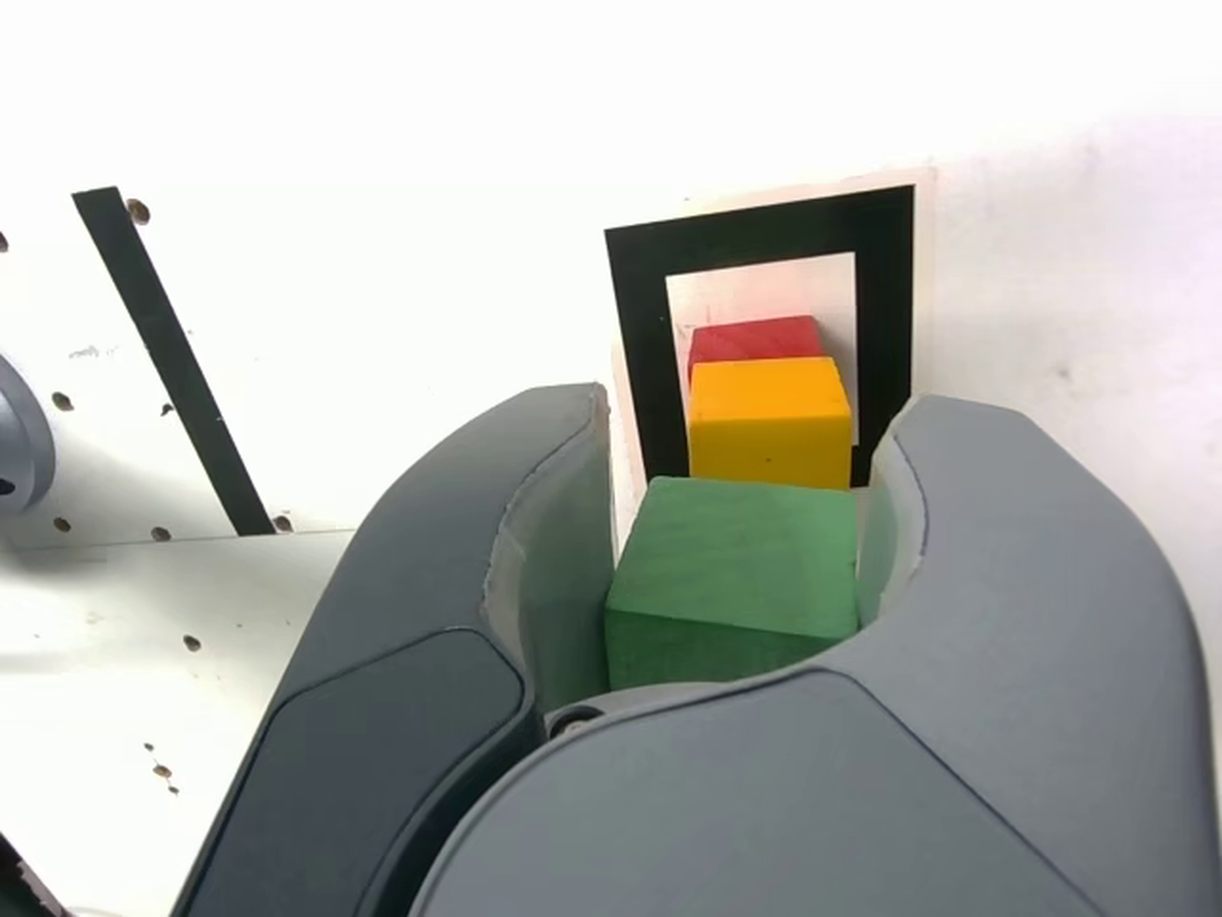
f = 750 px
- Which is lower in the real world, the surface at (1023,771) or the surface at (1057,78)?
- the surface at (1057,78)
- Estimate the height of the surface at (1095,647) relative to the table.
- 0.199 metres
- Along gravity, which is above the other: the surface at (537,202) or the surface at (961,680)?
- the surface at (961,680)
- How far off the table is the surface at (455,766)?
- 0.211 metres
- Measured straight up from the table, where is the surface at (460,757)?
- 0.210 metres
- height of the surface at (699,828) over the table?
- 0.217 metres
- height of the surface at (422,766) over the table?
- 0.211 metres
